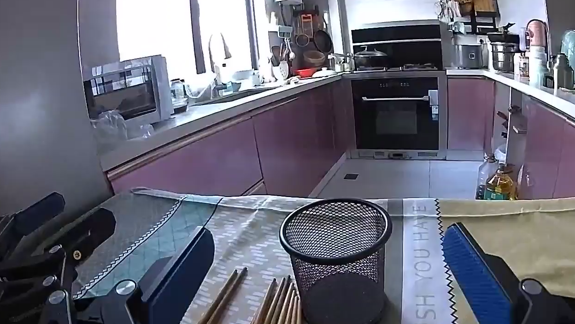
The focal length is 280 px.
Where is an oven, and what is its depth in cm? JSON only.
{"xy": [400, 111], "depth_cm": 238.9}
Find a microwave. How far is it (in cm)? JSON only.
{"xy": [134, 87], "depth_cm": 80.4}
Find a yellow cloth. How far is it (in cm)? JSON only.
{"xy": [538, 239], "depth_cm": 27.2}
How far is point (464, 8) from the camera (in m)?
2.293
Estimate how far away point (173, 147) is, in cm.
81.6
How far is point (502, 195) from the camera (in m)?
1.394
